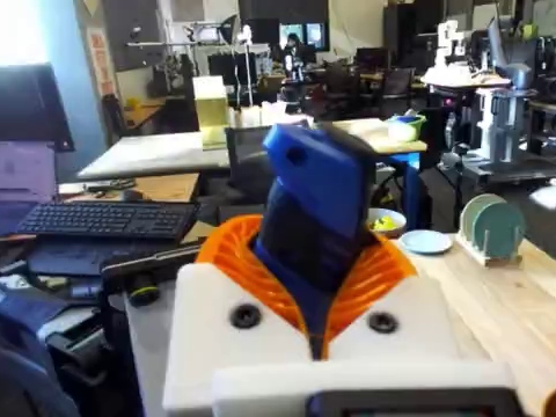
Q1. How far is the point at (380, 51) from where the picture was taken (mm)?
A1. about 5356 mm

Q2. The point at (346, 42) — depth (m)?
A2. about 5.524 m

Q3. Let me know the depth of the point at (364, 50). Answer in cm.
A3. about 537.4 cm

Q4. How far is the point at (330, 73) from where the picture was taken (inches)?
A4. about 194.6 in

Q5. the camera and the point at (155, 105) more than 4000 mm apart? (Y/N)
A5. Y

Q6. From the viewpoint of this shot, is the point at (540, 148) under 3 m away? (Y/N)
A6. N

